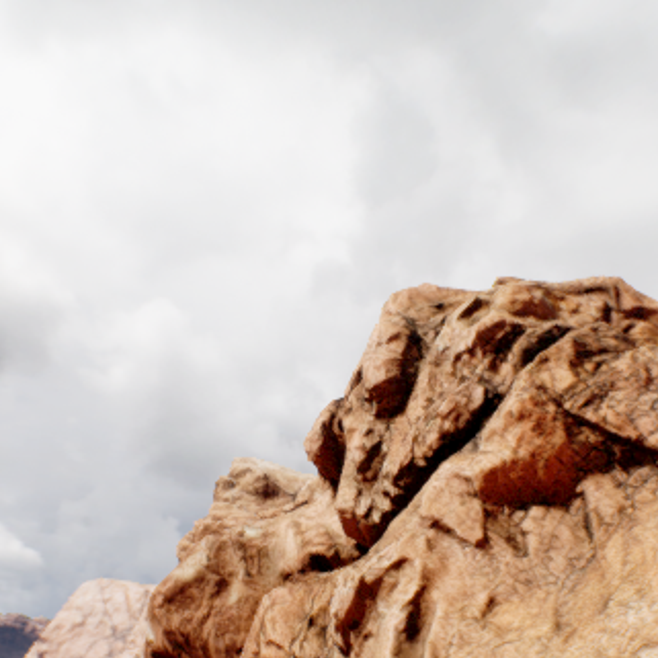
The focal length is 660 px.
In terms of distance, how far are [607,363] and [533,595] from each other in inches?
364

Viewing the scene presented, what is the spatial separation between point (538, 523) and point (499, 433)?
312 centimetres

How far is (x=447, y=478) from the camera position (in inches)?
798

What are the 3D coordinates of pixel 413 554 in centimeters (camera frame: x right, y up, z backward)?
(249, -675, -1843)

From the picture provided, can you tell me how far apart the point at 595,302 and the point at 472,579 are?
59.1 ft

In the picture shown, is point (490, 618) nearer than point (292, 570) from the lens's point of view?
Yes

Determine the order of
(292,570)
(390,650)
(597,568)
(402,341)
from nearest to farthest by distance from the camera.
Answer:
(390,650), (597,568), (402,341), (292,570)

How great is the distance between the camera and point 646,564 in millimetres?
17076

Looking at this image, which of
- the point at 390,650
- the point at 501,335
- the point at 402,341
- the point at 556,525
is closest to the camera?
the point at 390,650

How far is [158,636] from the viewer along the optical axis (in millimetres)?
33569

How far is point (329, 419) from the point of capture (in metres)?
32.2

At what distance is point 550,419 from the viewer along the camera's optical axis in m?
20.9

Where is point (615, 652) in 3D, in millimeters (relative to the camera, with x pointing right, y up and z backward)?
(6994, -7941, -14843)

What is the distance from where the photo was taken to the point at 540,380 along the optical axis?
71.6 ft

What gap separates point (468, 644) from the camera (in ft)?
53.1

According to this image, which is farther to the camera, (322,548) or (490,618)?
(322,548)

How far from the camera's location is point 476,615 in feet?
55.5

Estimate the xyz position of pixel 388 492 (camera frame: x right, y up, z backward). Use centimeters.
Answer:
(220, -618, -2330)

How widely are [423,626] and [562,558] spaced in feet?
15.5

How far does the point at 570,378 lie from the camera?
874 inches

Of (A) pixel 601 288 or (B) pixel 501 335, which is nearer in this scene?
(B) pixel 501 335

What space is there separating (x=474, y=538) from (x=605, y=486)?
469 centimetres

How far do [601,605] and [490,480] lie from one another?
491 cm
